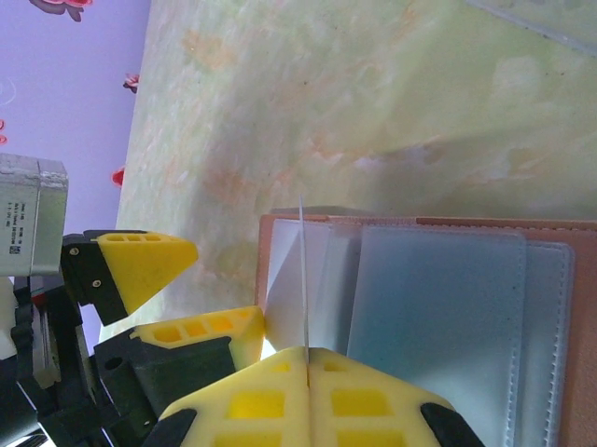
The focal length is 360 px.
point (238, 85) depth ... 10.4 inches
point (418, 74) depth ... 5.3 inches
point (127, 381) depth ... 5.1 inches
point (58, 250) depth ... 5.8 inches
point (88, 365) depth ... 6.3 inches
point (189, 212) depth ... 12.2 inches
